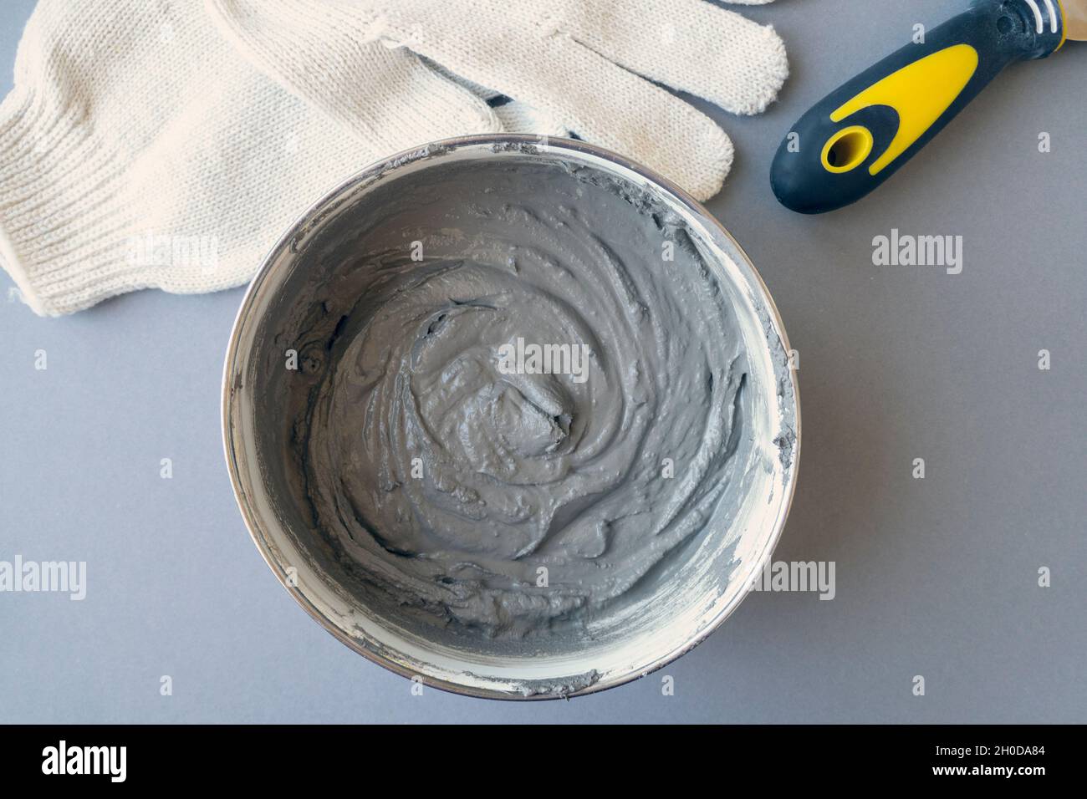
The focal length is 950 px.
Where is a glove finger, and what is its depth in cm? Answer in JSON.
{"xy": [590, 100], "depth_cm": 35.8}
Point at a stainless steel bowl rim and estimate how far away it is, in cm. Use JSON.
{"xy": [405, 160], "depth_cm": 29.6}
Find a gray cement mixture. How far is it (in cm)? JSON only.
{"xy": [492, 435], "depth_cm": 33.8}
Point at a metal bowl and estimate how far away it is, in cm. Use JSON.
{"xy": [536, 662], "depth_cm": 32.3}
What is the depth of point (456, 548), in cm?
33.9
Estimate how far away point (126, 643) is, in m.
0.371
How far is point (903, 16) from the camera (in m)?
0.364
